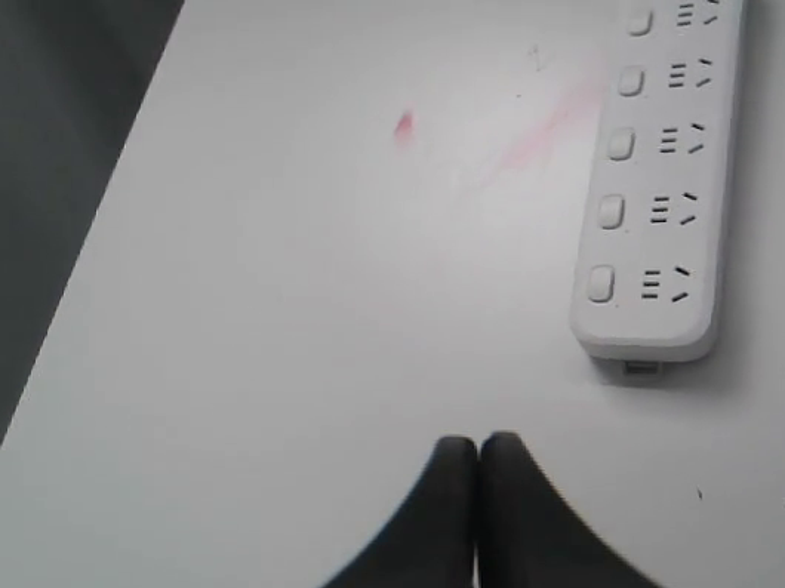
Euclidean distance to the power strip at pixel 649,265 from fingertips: 10.6 inches.
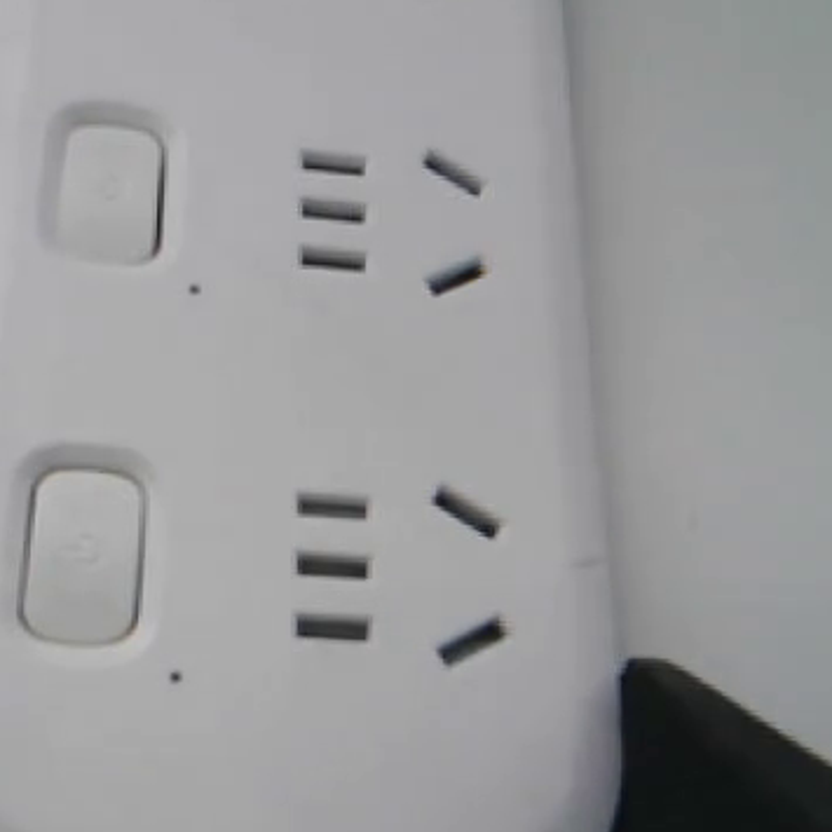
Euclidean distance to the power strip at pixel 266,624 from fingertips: 0.8 inches.
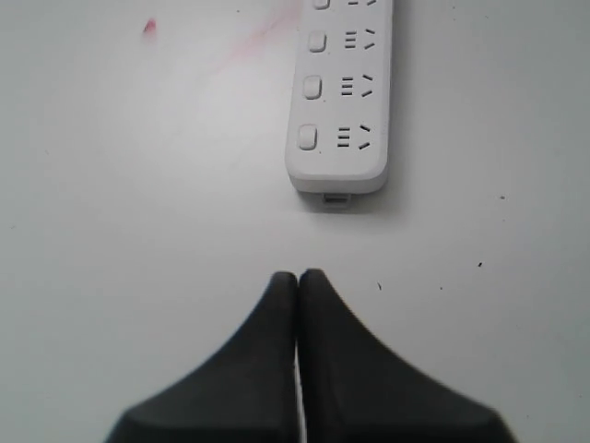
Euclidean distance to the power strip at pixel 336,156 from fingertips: 7.9 inches.
